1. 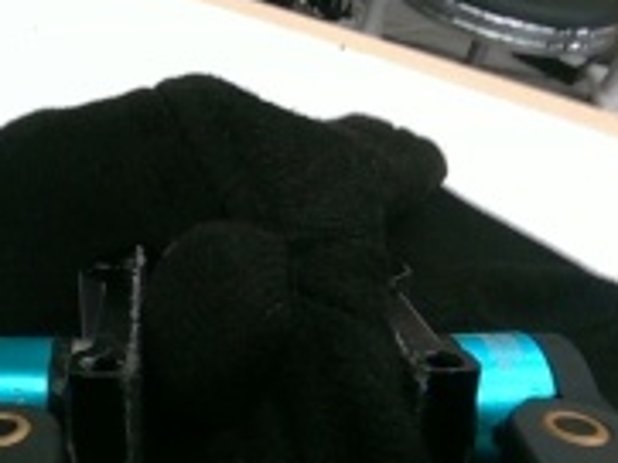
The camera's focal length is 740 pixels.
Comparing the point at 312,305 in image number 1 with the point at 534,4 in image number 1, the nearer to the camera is the point at 312,305 in image number 1.
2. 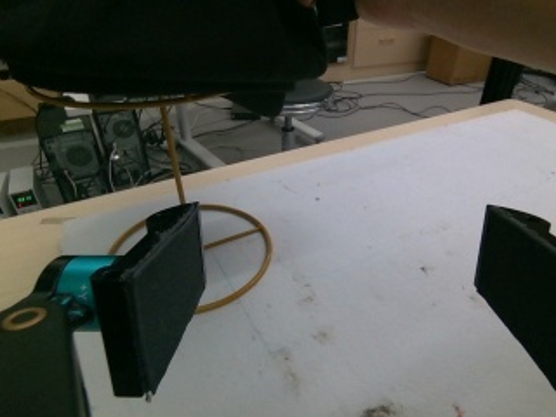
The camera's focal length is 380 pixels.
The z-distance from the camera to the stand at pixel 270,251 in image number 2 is 383 mm.
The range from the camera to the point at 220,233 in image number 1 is 95 mm.
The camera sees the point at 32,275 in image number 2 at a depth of 390 mm.
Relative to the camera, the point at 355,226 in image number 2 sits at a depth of 416 mm.
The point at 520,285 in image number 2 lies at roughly 80 mm from the camera.
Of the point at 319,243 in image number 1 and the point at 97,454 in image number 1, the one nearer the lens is the point at 97,454 in image number 1.
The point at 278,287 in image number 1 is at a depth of 91 mm.
